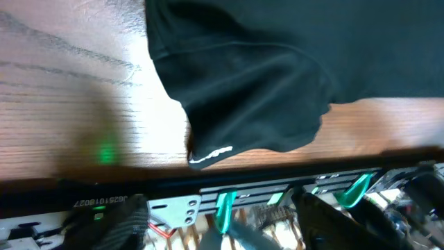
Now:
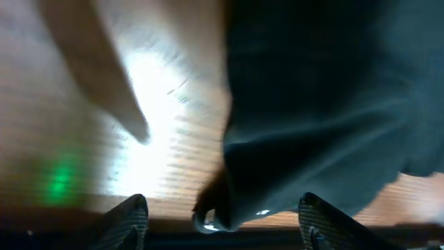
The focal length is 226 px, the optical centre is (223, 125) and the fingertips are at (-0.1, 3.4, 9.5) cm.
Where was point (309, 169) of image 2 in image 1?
[240, 111]
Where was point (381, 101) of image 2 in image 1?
[270, 59]
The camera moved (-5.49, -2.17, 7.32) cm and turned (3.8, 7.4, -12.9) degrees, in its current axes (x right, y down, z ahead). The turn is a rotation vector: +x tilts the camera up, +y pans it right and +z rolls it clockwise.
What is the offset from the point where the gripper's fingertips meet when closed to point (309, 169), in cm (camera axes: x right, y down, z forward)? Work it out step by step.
In image 1: (240, 111)
Lens distortion: small
Corrected for the turn = (240, 111) rotated by (-3.8, -7.4, 12.9) degrees = (212, 127)
Disparity in x = 212 − 309 = -97 px
Pixels from centre = 212 − 223 = -11 px
Depth = (focal length × move right − pixels from centre × move ahead) / disparity = (226 × (-5.49) − (-11) × 7.32) / (-97) = (-1240.74 − (-80.52)) / (-97) = -1160.22 / (-97) = 12.0 cm
Right of the camera = (x − centre x) × depth / focal length = (309 − 223) × 12.0 / 226 = 4.6 cm
Down from the camera = (y − centre y) × depth / focal length = (169 − 125) × 12.0 / 226 = 2.3 cm
From the fingertips = (right, down, depth) − fingertips = (4.6, 2.3, 12.0) − (-0.1, 3.4, 9.5) = (4.7, -1.1, 2.5) cm
If I closed now, would that point be between the fingertips? no
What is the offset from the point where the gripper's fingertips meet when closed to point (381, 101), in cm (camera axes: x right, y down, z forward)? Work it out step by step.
In image 1: (270, 59)
Lens distortion: small
Corrected for the turn = (270, 59) rotated by (-3.8, -7.4, 12.9) degrees = (251, 85)
Disparity in x = 251 − 381 = -130 px
Pixels from centre = 251 − 223 = 28 px
Depth = (focal length × move right − pixels from centre × move ahead) / disparity = (226 × (-5.49) − 28 × 7.32) / (-130) = (-1240.74 − 204.96) / (-130) = -1445.7 / (-130) = 11.1 cm
Right of the camera = (x − centre x) × depth / focal length = (381 − 223) × 11.1 / 226 = 7.8 cm
Down from the camera = (y − centre y) × depth / focal length = (101 − 125) × 11.1 / 226 = -1.2 cm
From the fingertips = (right, down, depth) − fingertips = (7.8, -1.2, 11.1) − (-0.1, 3.4, 9.5) = (7.9, -4.6, 1.6) cm
If I closed now, would that point be between the fingertips? no
